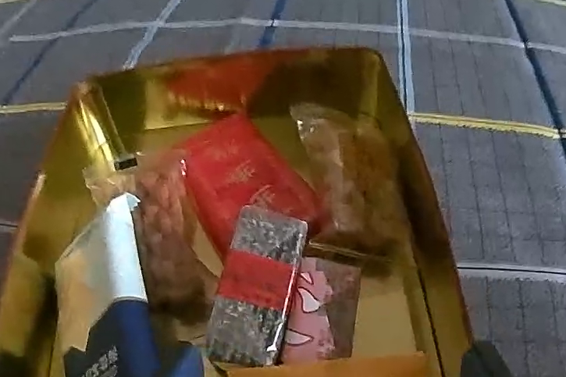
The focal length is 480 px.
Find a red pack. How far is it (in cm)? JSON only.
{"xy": [233, 169], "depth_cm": 24.0}
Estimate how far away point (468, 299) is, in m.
0.22
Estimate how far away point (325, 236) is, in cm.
20.0
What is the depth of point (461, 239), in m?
0.24
